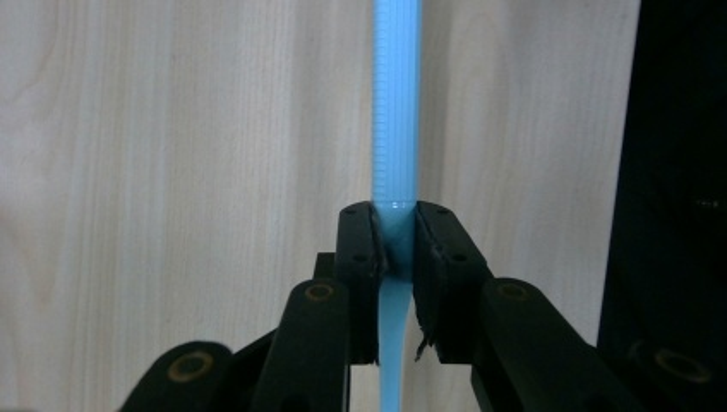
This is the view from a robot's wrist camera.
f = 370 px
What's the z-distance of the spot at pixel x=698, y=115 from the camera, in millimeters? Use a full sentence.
The distance from the camera to the spot at pixel x=698, y=115 is 201 mm.
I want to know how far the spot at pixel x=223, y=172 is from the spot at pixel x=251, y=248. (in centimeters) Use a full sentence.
The direct distance between the spot at pixel x=223, y=172 and the spot at pixel x=251, y=248 works out to 3.4 cm.
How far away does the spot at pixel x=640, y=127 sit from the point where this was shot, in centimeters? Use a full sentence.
The spot at pixel x=640, y=127 lies at roughly 20.6 cm from the camera.
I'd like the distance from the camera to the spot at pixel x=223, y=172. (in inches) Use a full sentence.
The spot at pixel x=223, y=172 lies at roughly 6.2 in from the camera.
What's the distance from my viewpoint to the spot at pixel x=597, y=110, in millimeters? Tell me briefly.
The spot at pixel x=597, y=110 sits 152 mm from the camera.
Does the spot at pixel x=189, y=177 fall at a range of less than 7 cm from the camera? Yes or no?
no
